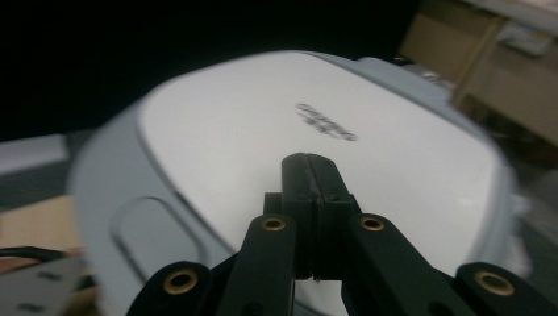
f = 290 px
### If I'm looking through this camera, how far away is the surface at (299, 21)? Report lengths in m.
About 1.079 m.

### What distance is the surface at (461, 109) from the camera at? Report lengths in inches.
About 58.4 in.

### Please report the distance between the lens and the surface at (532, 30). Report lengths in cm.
About 109.7 cm.

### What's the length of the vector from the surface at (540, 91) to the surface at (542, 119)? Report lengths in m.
About 0.116 m.

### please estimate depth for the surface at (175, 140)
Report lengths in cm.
About 14.3 cm.

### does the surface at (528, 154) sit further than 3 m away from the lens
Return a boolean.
False

